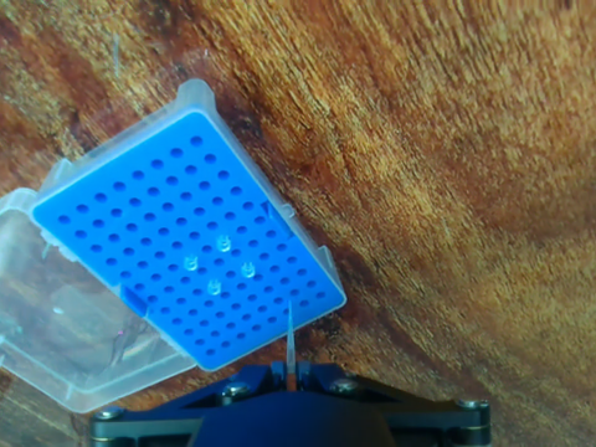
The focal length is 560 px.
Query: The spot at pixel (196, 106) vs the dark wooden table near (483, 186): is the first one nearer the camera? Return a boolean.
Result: true
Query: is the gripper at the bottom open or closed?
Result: it looks closed, around a thin pointed tip.
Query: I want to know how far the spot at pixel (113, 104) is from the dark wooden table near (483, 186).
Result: They're about 0.180 m apart.
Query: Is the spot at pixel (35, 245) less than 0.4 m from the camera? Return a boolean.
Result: true
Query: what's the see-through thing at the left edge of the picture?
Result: an open clear plastic lid
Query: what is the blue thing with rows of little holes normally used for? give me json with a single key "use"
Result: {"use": "holding pipette tips"}
